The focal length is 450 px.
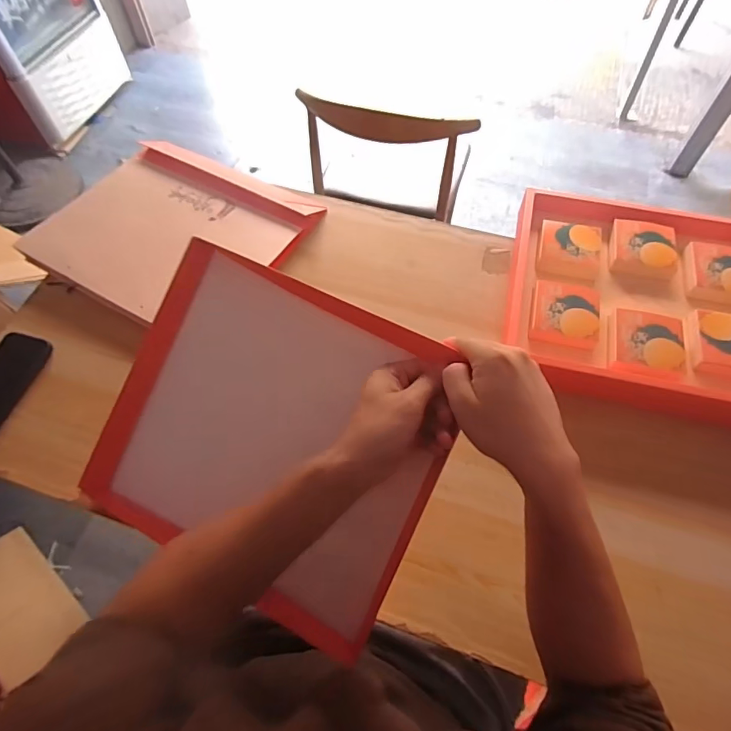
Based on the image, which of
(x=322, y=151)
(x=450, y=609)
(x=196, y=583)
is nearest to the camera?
(x=196, y=583)

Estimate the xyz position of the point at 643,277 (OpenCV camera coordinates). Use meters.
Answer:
(0.393, -0.125, 0.642)

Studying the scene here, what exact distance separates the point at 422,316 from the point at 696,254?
398 mm

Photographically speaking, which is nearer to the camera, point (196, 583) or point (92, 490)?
point (196, 583)

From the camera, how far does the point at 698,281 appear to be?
63.7 centimetres

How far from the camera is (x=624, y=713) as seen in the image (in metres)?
0.346

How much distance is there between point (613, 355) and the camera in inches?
23.19

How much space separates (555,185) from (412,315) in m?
1.658

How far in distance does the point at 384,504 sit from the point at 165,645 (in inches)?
8.77

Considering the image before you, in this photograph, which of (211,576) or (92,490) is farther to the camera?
(92,490)

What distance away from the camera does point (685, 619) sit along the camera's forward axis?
0.491 metres

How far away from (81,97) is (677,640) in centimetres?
281.4

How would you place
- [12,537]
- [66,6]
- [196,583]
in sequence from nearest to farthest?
[196,583]
[12,537]
[66,6]

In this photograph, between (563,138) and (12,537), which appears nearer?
(12,537)

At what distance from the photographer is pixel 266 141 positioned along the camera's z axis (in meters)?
2.079

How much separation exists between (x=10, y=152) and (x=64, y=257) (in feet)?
6.856

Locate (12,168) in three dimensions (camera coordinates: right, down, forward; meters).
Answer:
(-1.458, -0.814, 1.878)

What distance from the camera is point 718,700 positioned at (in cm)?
45.3

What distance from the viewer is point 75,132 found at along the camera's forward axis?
213.2cm

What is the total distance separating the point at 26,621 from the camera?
1.144 meters

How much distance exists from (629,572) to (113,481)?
23.88 inches

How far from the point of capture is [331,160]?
1.390 metres

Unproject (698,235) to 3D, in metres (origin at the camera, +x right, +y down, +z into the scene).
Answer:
(0.502, -0.195, 0.685)
